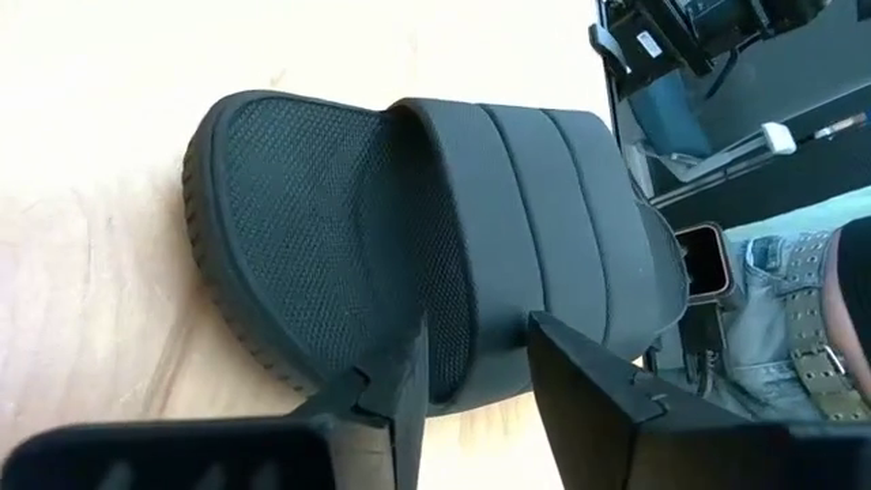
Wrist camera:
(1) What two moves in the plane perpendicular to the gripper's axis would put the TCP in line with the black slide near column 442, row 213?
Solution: left: 0.4 in / up: 1.0 in
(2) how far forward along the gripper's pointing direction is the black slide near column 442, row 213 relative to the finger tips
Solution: about 0.6 in
